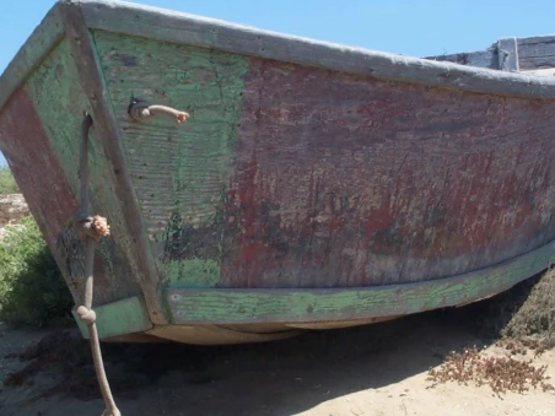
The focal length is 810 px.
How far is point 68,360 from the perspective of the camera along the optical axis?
5221mm

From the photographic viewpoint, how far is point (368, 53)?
3658 mm

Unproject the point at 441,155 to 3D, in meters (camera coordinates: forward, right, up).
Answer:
(4.18, 0.85, 0.28)

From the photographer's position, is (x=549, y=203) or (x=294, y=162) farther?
(x=549, y=203)

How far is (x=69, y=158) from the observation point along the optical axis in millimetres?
3786

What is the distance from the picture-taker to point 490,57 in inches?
313

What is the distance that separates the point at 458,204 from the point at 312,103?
1260 mm

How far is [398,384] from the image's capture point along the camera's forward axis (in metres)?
4.43

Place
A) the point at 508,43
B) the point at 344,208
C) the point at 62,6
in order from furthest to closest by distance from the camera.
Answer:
the point at 508,43, the point at 344,208, the point at 62,6

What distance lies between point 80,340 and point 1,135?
1608 millimetres

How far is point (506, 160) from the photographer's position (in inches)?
182

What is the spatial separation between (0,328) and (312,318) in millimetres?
3076

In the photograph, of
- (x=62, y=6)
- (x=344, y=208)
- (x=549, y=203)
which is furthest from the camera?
(x=549, y=203)

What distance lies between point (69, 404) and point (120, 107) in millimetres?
2089

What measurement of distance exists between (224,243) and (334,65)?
935 mm

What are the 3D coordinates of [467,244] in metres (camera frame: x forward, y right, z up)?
(4.64, 1.10, -0.21)

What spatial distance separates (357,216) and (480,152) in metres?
0.90

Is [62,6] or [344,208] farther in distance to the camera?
[344,208]

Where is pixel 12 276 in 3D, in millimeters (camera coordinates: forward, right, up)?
(6224, -1998, -520)

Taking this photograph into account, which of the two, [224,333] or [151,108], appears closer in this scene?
[151,108]

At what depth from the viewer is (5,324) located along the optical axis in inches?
240

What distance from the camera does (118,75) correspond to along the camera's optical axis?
3278 mm

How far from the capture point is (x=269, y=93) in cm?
351
